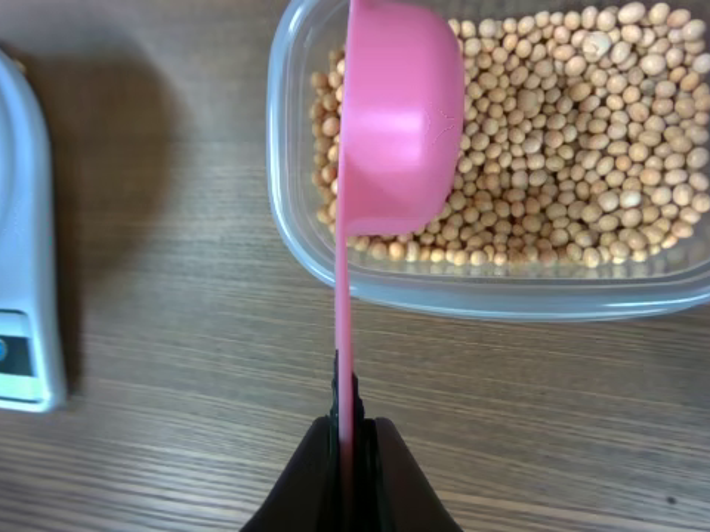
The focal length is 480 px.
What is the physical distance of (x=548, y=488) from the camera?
0.218 metres

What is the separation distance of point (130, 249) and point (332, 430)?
22.1 centimetres

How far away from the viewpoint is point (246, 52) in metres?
0.242

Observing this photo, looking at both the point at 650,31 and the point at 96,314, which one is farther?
the point at 96,314

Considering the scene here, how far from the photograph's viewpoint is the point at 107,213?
0.880ft

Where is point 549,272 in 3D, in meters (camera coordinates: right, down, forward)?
(0.068, 0.002, 0.167)

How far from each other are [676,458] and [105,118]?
328 mm

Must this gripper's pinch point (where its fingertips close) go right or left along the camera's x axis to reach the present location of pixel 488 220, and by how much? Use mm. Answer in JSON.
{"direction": "right", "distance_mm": 52}

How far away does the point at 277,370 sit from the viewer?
0.814ft

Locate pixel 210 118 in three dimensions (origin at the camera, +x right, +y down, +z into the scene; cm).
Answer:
(-7.5, -7.7, 24.9)

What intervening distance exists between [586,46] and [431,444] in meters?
0.181

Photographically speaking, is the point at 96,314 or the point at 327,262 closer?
the point at 327,262

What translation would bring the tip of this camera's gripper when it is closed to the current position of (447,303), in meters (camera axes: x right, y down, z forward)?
(0.030, -0.023, 0.059)

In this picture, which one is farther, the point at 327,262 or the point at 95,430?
the point at 95,430

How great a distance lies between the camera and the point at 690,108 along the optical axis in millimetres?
164

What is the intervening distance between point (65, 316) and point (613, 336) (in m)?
0.292

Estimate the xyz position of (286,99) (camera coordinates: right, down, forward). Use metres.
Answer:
(-0.023, -0.057, 0.163)

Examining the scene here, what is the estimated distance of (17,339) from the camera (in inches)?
10.45

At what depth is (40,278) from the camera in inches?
10.25

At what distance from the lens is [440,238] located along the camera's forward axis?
0.620 ft

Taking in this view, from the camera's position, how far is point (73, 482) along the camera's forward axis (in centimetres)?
28.7

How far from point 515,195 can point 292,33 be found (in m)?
0.100

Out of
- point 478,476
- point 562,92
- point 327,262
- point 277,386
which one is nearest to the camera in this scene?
point 327,262

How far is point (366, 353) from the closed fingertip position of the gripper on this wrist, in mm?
142

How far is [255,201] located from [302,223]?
0.091m

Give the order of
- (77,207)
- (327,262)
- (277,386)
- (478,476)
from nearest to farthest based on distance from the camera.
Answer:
1. (327,262)
2. (478,476)
3. (277,386)
4. (77,207)

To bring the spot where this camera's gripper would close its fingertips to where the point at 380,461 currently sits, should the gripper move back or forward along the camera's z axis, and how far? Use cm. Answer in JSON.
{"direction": "back", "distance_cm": 2.2}
